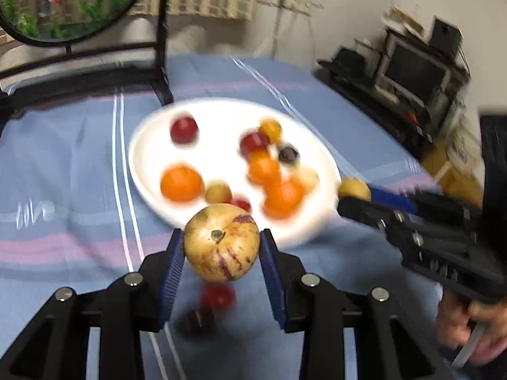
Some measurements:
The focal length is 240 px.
(1) If this photo were turned upside down, would the small yellow fruit at column 351, row 187 show up to the right or left of the red fruit at column 217, row 296?
Solution: left
(2) After turning the image 90 degrees counterclockwise, is the dark fruit at column 183, row 132 above or below the small yellow fruit at column 351, row 187?
Solution: below
(3) With image rows numbered from the top starting at zero, is the row number of the red fruit at column 217, row 296 smaller than that of the small yellow fruit at column 351, row 187?
Solution: no
(4) To touch the small yellow fruit at column 351, row 187, would the camera have to travel farther than the dark fruit at column 183, row 132 is from it?
Solution: no
(5) After mirroring the image top-to-bottom, which would appear higher, the small yellow fruit at column 351, row 187 or the red fruit at column 217, row 296?
Solution: the red fruit
(6) If the two were slid sideways, each keeping its distance from the camera, until they overlapped in the picture, which of the dark fruit at column 183, row 132 or the small yellow fruit at column 351, row 187 would be partly hidden?
Solution: the dark fruit
